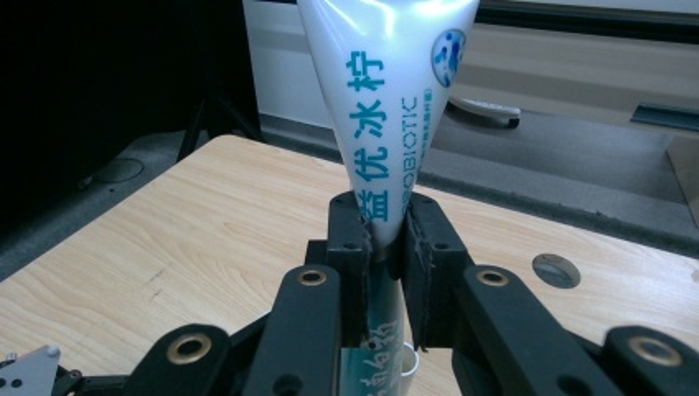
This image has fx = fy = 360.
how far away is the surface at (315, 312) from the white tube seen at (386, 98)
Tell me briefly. distance from the white tube seen at (386, 98) to the surface at (315, 312) is roughly 0.044 m
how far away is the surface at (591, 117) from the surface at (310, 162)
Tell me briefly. distance from the surface at (310, 162) to the surface at (591, 117) is roughly 1.138 m
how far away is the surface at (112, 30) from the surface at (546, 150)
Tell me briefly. distance from the surface at (546, 150) to the surface at (112, 30) is roughly 1.849 m
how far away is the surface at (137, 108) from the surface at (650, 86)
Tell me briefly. distance from the surface at (650, 86) to the surface at (137, 108) is roughly 1.809 m
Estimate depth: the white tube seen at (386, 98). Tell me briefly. The distance between the lens and the white tube seen at (386, 98) is 0.074 m.
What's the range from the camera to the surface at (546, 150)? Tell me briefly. The estimated depth of the surface at (546, 150) from the camera is 1.689 m.
